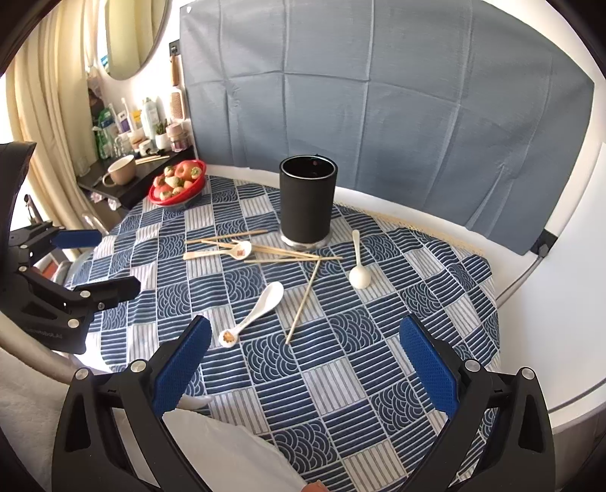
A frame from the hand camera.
Operator: If the chopsticks seen at (265, 249) is dragged toward the beige mug seen at (120, 170), which side of the chopsticks seen at (265, 249) leads, right or left?
Robot: left
Operator: If I tell someone standing where the camera is to look left of the beige mug seen at (120, 170) to find the chopsticks seen at (265, 249), is that correct advice?
Robot: no
